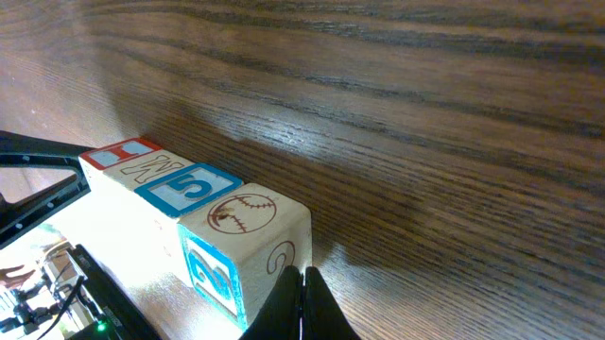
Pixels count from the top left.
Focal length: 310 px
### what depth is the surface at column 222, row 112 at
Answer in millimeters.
About 108 mm.

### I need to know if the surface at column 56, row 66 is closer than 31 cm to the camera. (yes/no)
Yes.

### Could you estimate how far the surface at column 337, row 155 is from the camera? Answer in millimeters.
About 81 mm.

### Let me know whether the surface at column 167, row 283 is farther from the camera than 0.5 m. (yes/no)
No.

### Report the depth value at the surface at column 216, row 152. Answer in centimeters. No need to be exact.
About 12 cm.

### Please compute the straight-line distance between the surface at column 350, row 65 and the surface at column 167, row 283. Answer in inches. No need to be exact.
About 9 in.

